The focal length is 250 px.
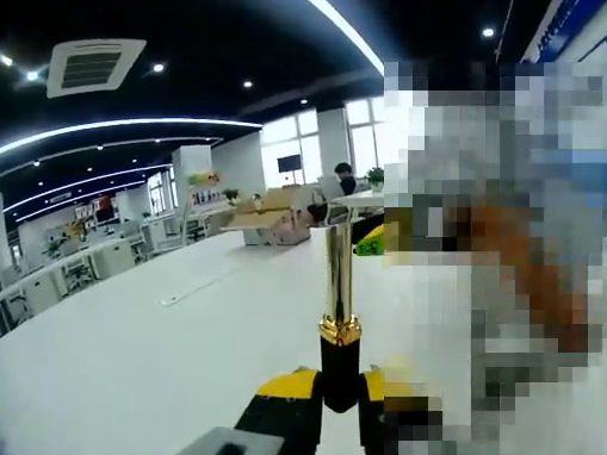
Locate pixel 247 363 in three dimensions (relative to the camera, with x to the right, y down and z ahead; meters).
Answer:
(-0.079, 0.174, 0.289)

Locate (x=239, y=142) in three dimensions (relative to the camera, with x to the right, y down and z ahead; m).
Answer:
(-1.767, -2.289, 6.366)

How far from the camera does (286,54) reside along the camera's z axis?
10.052 feet

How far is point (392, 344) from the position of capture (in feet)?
0.917

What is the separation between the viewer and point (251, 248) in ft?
3.068

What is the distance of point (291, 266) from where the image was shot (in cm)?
66.0

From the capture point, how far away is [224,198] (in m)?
5.016

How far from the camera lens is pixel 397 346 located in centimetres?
27.4

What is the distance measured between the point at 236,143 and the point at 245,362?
681.4 centimetres

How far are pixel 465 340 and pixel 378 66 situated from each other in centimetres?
372.5

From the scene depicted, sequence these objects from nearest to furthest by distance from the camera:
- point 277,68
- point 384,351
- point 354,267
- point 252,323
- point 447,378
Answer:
point 447,378, point 384,351, point 252,323, point 354,267, point 277,68

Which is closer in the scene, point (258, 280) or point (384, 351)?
point (384, 351)

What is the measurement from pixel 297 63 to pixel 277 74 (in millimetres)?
433

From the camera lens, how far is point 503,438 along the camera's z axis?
0.322 feet

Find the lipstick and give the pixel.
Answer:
[335, 307]

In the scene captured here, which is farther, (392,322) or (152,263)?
(152,263)

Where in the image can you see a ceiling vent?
[92,66]

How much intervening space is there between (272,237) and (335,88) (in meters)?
4.508

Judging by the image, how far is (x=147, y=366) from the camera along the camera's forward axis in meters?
0.287
